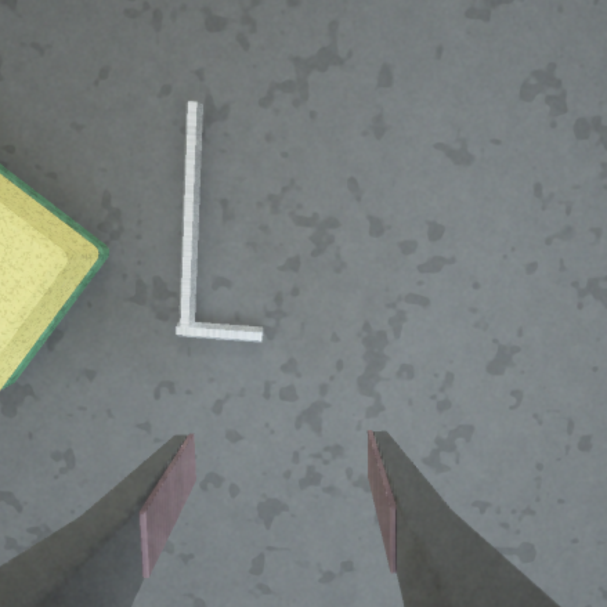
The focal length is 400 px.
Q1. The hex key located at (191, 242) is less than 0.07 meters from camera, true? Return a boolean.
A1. false

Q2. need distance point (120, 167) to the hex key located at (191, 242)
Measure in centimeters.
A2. That's roughly 3.5 centimeters.

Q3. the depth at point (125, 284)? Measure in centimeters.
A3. It's about 13.9 centimeters away.

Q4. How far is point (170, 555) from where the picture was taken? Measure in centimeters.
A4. Point (170, 555) sits about 16.1 centimeters away.

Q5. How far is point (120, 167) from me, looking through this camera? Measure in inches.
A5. 5.1 inches from the camera.

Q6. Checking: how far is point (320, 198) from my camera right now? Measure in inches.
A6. Approximately 5.2 inches.

